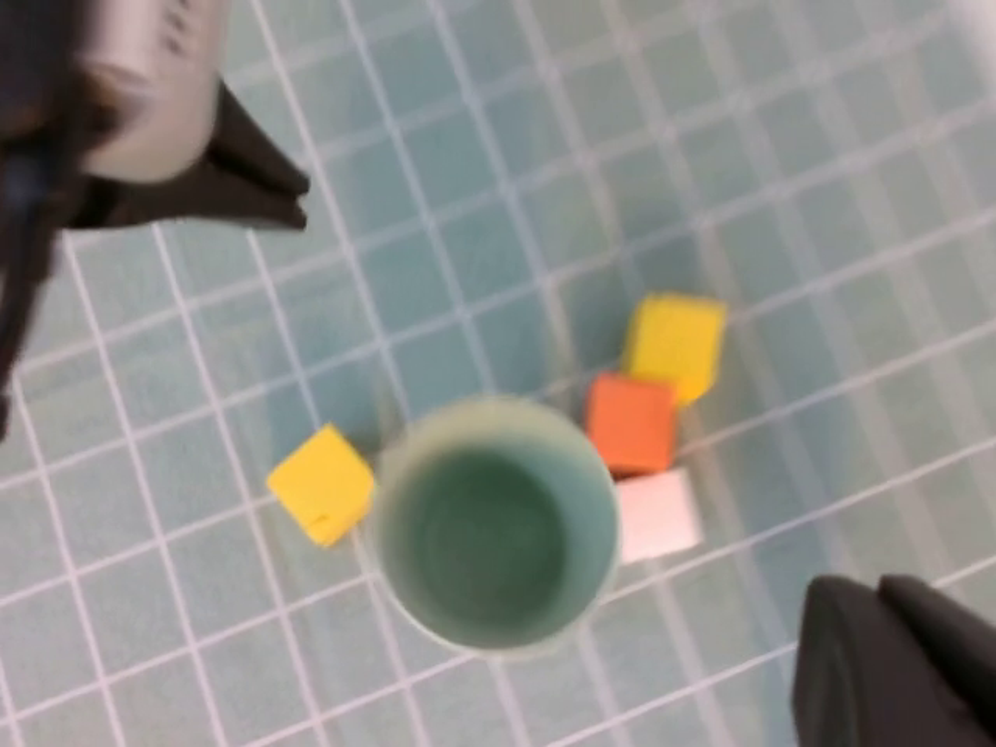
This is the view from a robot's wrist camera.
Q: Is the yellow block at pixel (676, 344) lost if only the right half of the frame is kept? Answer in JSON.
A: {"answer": "no"}
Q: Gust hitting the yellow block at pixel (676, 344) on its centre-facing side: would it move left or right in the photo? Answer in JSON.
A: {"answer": "right"}
